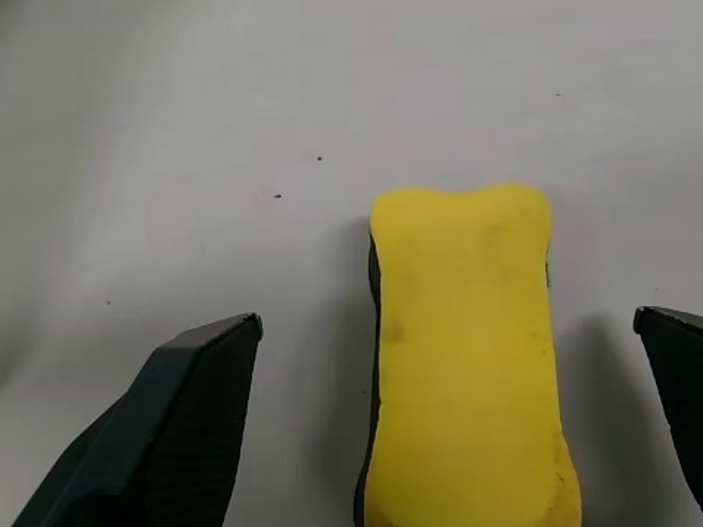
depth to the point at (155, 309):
5.1 inches.
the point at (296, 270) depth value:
5.1 inches.
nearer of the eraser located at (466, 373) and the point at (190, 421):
The point at (190, 421).
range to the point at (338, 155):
5.7 inches.
